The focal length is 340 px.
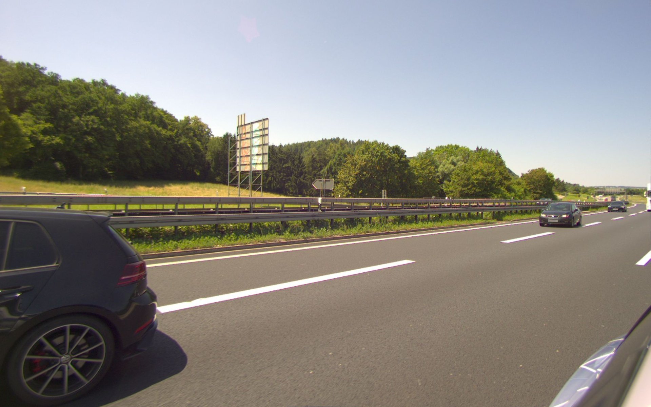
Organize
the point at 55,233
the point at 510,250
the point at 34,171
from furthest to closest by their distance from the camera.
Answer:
1. the point at 34,171
2. the point at 510,250
3. the point at 55,233

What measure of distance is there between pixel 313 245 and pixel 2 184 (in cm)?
7255

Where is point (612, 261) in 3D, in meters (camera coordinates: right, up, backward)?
(7.10, -1.46, -8.20)

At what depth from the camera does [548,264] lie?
25.4 ft

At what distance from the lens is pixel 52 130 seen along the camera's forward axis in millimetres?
77714

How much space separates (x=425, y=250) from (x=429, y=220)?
9264 millimetres

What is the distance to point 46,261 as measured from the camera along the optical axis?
8.28 ft

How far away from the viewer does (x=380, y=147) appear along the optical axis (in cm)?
5172

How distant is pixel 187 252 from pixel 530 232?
15058mm

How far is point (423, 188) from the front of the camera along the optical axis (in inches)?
2232

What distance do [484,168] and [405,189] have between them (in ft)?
95.2

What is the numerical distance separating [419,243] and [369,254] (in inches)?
125

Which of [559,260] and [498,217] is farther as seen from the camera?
[498,217]

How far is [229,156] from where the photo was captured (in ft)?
101

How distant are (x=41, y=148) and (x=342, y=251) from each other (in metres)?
90.5

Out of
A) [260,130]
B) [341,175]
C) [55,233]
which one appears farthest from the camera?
[341,175]

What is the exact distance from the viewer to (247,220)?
38.4 ft

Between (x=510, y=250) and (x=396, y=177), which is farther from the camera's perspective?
(x=396, y=177)

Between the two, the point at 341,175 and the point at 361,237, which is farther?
the point at 341,175

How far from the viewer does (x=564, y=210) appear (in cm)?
1976

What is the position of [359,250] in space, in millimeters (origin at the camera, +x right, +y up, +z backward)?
(1128, -1459, -9946)

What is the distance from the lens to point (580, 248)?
10.5 metres

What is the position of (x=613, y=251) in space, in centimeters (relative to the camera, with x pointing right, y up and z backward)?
(850, -146, -979)
